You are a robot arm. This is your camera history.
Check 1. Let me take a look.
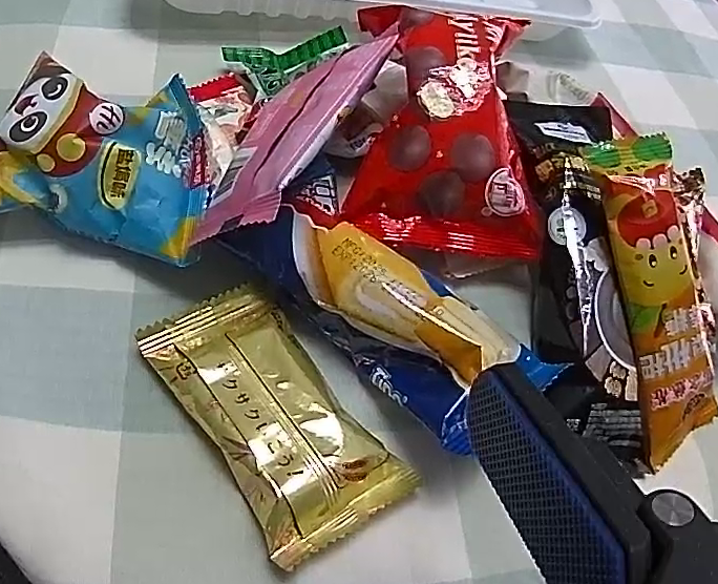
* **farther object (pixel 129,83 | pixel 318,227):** pixel 129,83
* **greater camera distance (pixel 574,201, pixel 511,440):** pixel 574,201
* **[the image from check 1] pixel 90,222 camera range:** 23.4 cm
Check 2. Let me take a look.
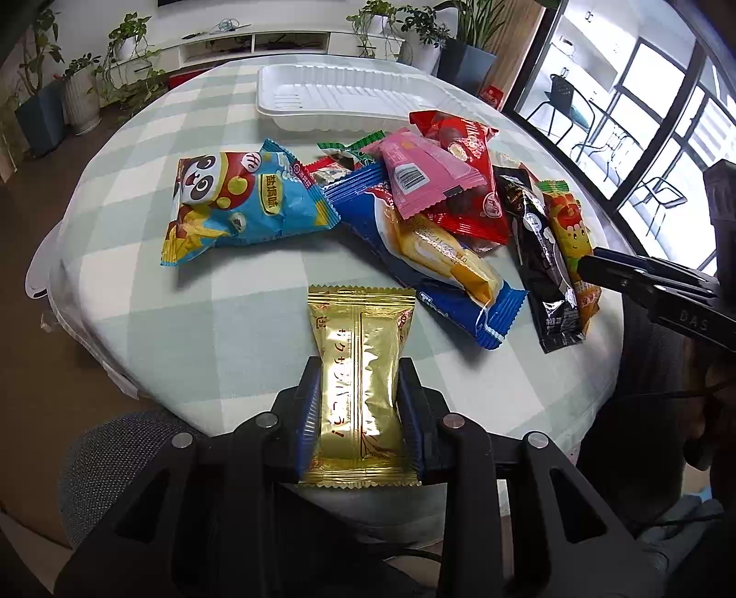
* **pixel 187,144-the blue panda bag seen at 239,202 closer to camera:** the blue panda bag seen at 239,202
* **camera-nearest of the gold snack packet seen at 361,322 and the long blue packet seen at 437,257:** the gold snack packet
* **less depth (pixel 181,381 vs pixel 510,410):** pixel 181,381
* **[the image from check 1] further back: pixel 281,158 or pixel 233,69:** pixel 233,69
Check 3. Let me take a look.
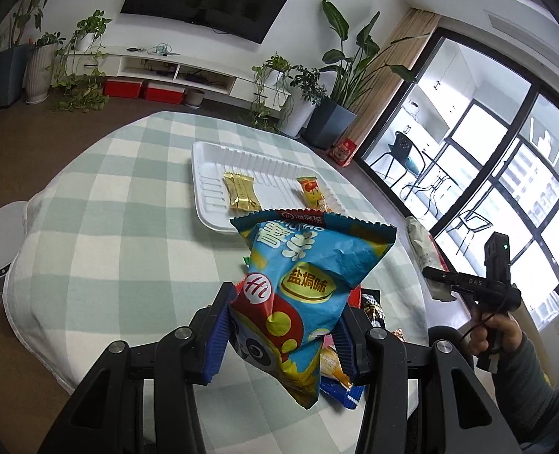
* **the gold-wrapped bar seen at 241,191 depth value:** 35.9 cm
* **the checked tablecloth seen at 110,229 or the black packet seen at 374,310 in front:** the checked tablecloth
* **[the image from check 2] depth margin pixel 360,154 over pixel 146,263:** 5.2 cm
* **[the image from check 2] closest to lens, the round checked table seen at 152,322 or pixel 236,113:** the round checked table seen at 152,322
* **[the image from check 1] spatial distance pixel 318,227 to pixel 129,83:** 14.8 cm
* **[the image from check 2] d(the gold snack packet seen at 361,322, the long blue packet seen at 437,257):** 6.3 cm
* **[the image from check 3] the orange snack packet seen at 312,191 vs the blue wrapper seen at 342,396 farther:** the orange snack packet
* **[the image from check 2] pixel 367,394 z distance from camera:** 10.5 cm
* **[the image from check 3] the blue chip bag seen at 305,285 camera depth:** 9.1 cm
